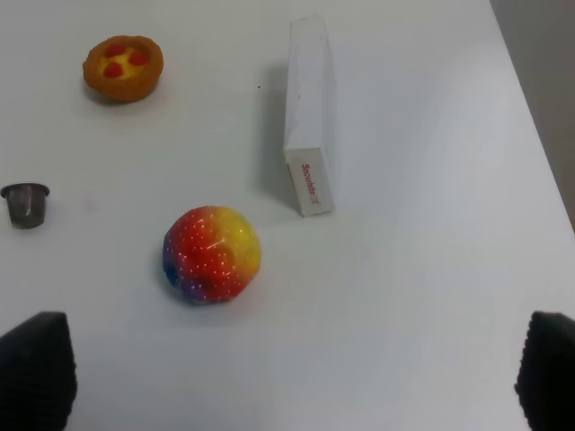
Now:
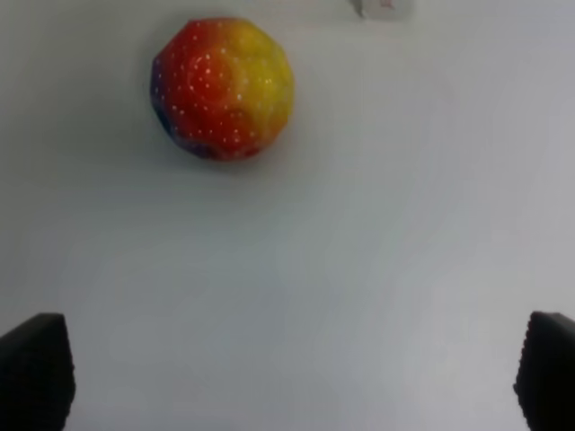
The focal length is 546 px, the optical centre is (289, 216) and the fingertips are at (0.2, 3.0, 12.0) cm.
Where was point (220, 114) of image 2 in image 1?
[211, 253]
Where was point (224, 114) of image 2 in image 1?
[214, 253]
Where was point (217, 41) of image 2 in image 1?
[208, 213]
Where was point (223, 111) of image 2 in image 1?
[213, 251]
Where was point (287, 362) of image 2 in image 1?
out of view
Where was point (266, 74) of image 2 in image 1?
[240, 229]
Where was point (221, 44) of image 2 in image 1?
[210, 213]
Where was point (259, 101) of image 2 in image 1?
[236, 243]
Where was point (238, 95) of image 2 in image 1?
[222, 239]
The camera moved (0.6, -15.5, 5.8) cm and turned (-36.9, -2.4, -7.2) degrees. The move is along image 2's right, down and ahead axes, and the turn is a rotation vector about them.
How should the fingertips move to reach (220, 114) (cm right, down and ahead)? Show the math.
Same point in image 1: (211, 253)
Lens distortion: small
Corrected for the turn = (211, 253) rotated by (36.9, 2.4, 7.2) degrees = (243, -149)
Disparity in y = -149 - 114 = -263 px
Pixels from centre = -149 - 216 = -365 px
Depth = (focal length × move down - pixels from centre × move ahead) / disparity = (546 × (-15.5) - (-365) × 5.8) / (-263) = (-8463 - (-2117)) / (-263) = -6346 / (-263) = 24.1 cm
Right of the camera = (x - centre x) × depth / focal length = (220 - 289) × 24.1 / 546 = -3.0 cm
Down from the camera = (y - centre y) × depth / focal length = (114 - 216) × 24.1 / 546 = -4.5 cm
Offset = (right, down, depth) - fingertips = (-3.0, -4.5, 24.1) - (0.2, 3.0, 12.0) = (-3.2, -7.5, 12.1) cm
Is that point where the fingertips would close? no
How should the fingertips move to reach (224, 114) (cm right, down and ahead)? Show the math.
Same point in image 1: (214, 253)
Lens distortion: small
Corrected for the turn = (214, 253) rotated by (36.9, 2.4, 7.2) degrees = (247, -148)
Disparity in y = -148 - 114 = -262 px
Pixels from centre = -148 - 216 = -364 px
Depth = (focal length × move down - pixels from centre × move ahead) / disparity = (546 × (-15.5) - (-364) × 5.8) / (-262) = (-8463 - (-2111.2)) / (-262) = -6351.8 / (-262) = 24.2 cm
Right of the camera = (x - centre x) × depth / focal length = (224 - 289) × 24.2 / 546 = -2.9 cm
Down from the camera = (y - centre y) × depth / focal length = (114 - 216) × 24.2 / 546 = -4.5 cm
Offset = (right, down, depth) - fingertips = (-2.9, -4.5, 24.2) - (0.2, 3.0, 12.0) = (-3.1, -7.5, 12.2) cm
Is that point where the fingertips would close? no
